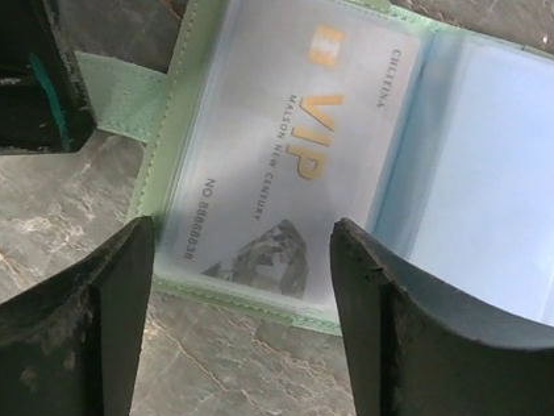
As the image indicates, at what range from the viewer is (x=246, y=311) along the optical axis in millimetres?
169

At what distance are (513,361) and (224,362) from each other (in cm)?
13.0

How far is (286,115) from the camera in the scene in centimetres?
15.2

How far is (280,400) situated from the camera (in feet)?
0.576

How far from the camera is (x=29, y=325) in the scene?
7.6cm

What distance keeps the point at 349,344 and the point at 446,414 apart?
0.061m

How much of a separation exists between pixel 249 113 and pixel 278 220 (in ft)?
0.108

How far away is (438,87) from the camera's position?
0.507 feet

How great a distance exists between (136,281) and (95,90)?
63 millimetres

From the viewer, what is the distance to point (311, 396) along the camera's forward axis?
0.580ft

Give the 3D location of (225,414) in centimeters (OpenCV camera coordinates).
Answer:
(-1.7, 6.8, 17.4)

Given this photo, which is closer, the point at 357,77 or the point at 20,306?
the point at 20,306

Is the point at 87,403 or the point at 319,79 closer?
the point at 87,403

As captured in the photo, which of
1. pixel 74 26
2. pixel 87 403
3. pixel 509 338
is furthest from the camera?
pixel 74 26

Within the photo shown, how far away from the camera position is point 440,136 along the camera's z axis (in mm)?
157

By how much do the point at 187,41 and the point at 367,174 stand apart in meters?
0.068

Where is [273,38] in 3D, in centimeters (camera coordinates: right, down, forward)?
(-0.1, -5.0, 14.9)

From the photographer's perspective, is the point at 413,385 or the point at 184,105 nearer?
the point at 413,385

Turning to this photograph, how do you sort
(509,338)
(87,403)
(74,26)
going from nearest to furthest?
1. (509,338)
2. (87,403)
3. (74,26)

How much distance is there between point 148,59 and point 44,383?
0.108 meters

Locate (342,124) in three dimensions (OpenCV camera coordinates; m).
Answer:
(0.020, -0.025, 0.154)

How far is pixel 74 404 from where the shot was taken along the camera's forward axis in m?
0.081

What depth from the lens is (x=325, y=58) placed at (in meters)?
0.151
